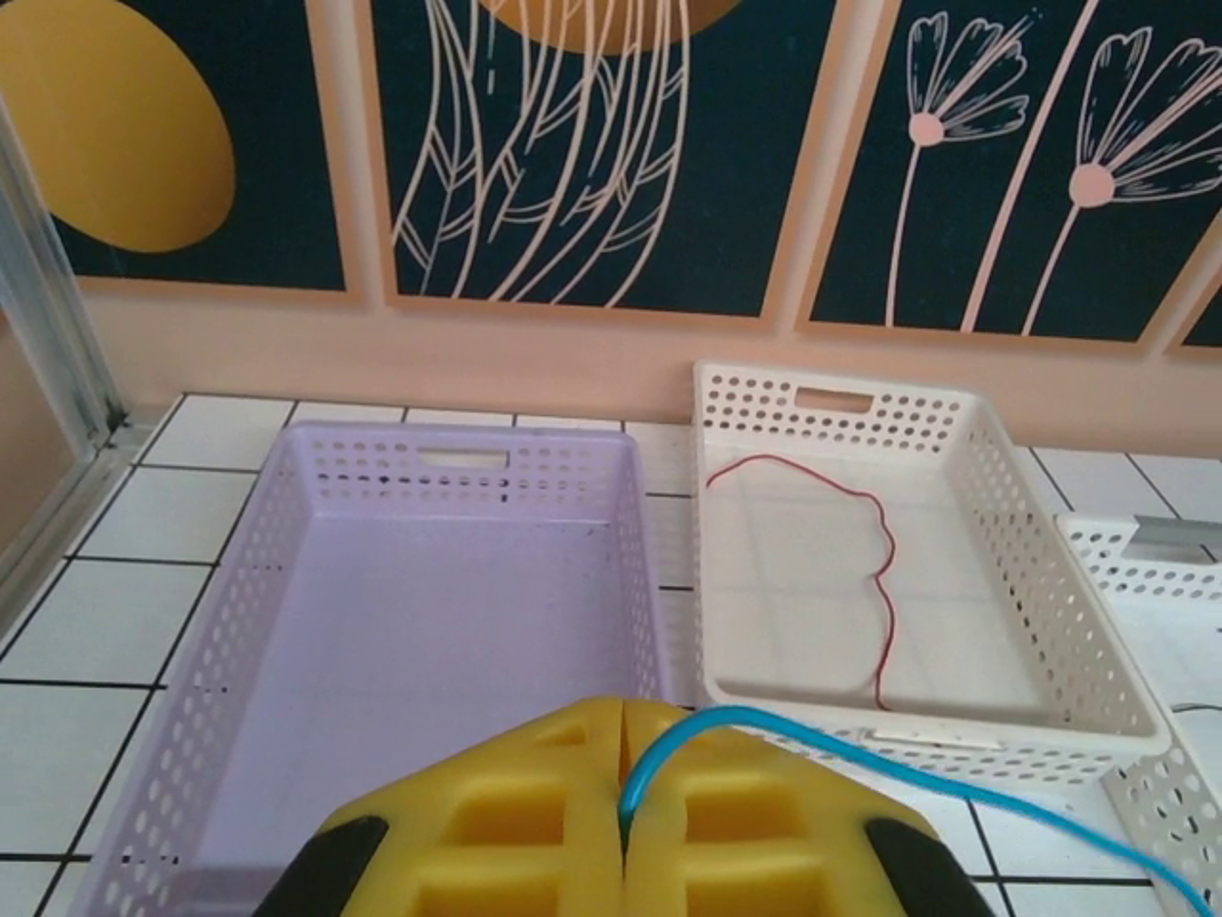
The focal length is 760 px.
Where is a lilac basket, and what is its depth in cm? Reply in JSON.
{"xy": [426, 587], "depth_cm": 53.4}
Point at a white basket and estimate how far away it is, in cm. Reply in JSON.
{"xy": [1012, 686], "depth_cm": 51.2}
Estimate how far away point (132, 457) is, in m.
0.62
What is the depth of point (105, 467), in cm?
61.7
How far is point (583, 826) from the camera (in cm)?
6.4
